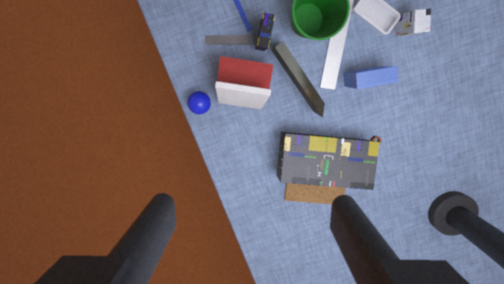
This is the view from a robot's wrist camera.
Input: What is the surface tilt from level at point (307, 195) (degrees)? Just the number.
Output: 0
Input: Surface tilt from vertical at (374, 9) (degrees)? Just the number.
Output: 89
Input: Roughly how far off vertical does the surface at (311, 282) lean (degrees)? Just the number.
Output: 90
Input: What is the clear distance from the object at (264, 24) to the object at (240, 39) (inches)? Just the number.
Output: 0.2
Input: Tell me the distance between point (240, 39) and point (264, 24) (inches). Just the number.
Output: 3.2
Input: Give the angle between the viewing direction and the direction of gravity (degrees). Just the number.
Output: 16
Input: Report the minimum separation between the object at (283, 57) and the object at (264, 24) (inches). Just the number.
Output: 0.4
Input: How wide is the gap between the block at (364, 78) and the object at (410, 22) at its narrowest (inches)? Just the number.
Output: 2.1
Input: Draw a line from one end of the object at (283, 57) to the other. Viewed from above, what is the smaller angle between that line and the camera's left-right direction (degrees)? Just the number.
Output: 54
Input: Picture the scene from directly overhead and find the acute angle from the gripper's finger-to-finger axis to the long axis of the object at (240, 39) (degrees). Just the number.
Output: 1
